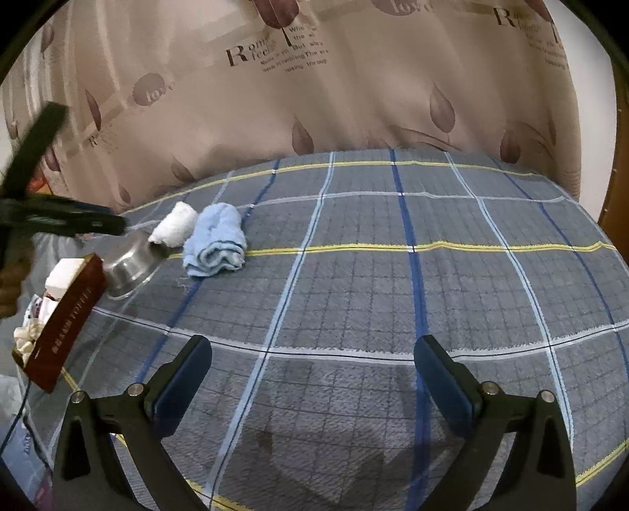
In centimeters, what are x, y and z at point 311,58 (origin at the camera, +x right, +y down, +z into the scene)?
(-0.3, -31.8, 26.9)

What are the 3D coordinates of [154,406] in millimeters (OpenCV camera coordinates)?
(-50, 44, 54)

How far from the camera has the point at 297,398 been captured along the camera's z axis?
128mm

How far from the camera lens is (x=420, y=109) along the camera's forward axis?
12.85 inches

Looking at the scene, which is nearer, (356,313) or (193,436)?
(193,436)

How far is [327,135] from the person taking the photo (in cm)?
38.9

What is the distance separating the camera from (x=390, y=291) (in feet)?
0.579

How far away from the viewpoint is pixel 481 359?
117 millimetres

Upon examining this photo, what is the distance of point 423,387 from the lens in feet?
0.379

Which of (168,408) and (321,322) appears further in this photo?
(321,322)

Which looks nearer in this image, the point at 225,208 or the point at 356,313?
the point at 356,313

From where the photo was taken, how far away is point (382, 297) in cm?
17.4

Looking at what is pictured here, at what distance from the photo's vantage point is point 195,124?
1.278 feet

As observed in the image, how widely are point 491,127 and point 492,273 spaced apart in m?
0.350

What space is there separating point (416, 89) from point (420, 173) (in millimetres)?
162

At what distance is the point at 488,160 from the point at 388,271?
363mm

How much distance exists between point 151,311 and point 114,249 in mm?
155

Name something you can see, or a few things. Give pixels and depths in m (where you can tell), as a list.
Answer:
- dark red box [62, 326]
- metal bowl [131, 267]: 0.251 m
- white towel [174, 223]: 0.278 m
- blue towel [216, 246]: 0.215 m
- leaf-patterned curtain [314, 98]: 0.338 m
